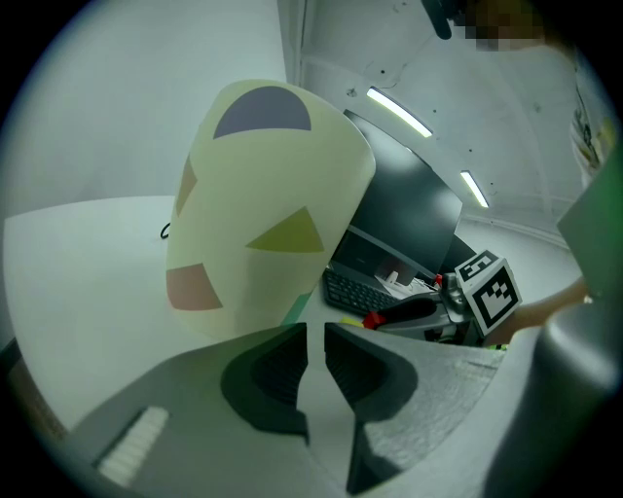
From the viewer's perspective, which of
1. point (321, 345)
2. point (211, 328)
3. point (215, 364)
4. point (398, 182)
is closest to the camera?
point (215, 364)

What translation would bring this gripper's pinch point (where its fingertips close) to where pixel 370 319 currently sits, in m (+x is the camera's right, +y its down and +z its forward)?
(0.078, 0.052, 0.091)

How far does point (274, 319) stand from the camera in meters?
0.11

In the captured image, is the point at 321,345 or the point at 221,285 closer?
the point at 221,285

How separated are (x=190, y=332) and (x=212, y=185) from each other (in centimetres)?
11.3

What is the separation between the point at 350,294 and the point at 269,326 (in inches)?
7.66

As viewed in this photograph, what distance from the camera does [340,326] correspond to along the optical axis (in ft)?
0.31

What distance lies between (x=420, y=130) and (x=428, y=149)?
1023 millimetres

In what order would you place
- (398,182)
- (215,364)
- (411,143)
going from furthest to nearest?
(411,143)
(398,182)
(215,364)

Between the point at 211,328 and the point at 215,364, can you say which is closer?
the point at 215,364

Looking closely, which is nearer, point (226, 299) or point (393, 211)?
point (226, 299)

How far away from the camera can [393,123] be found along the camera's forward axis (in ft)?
7.04

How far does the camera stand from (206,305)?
0.286 feet

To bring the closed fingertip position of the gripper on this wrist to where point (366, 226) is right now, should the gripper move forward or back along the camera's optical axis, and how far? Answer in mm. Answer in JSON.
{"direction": "forward", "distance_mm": 266}

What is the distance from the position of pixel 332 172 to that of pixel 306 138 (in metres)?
0.02

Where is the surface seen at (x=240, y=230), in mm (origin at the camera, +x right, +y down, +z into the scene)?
(-39, -11, 74)

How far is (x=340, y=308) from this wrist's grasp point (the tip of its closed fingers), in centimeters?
13.3

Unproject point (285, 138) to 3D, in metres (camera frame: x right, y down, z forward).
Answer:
(-0.014, -0.056, 0.063)

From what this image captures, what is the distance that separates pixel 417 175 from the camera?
1.184 feet

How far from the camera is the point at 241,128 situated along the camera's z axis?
0.06m

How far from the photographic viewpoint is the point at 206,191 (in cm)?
6.8

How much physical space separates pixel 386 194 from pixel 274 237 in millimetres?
389

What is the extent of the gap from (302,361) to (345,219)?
0.11 metres

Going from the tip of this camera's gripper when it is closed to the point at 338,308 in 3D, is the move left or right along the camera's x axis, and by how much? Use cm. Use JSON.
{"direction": "right", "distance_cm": 3.4}

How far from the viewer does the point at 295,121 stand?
0.199 ft

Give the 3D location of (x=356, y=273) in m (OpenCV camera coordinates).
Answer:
(0.141, 0.078, 0.460)

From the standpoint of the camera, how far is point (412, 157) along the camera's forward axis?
0.35 m
